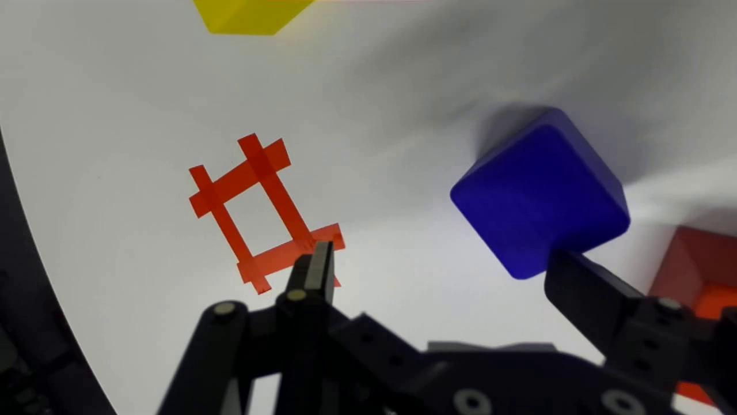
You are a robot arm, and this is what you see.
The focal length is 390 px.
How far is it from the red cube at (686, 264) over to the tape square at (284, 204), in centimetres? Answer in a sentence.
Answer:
Between the red cube at (686, 264) and the tape square at (284, 204), the distance is 22.4 cm.
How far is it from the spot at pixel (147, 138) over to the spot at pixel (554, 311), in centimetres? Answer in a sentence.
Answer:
Between the spot at pixel (147, 138) and the spot at pixel (554, 311), the distance is 32.5 cm.
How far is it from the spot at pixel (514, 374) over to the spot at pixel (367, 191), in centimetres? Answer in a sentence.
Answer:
Between the spot at pixel (514, 374) and the spot at pixel (367, 191), the distance is 17.3 cm.
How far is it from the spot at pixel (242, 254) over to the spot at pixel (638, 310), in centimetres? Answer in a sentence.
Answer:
Between the spot at pixel (242, 254) and the spot at pixel (638, 310), the distance is 27.4 cm.
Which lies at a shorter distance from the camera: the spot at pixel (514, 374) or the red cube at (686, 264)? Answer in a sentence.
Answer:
From the camera's viewpoint, the closer of the spot at pixel (514, 374) and the red cube at (686, 264) is the spot at pixel (514, 374).
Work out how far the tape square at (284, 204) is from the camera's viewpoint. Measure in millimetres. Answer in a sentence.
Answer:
The range from the camera to the tape square at (284, 204) is 281 mm.
